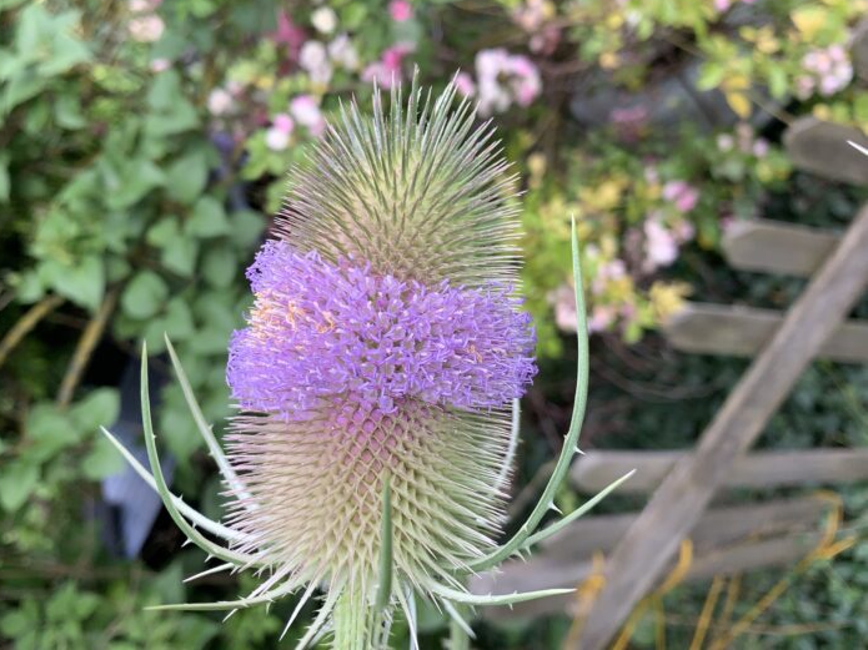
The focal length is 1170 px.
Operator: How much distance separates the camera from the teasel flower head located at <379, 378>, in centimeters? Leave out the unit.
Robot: 15.7
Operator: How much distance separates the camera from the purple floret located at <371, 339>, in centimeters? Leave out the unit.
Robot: 15.8
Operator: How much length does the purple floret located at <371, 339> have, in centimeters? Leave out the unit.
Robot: 4.0
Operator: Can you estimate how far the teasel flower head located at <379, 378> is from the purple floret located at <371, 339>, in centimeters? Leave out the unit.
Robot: 0.5
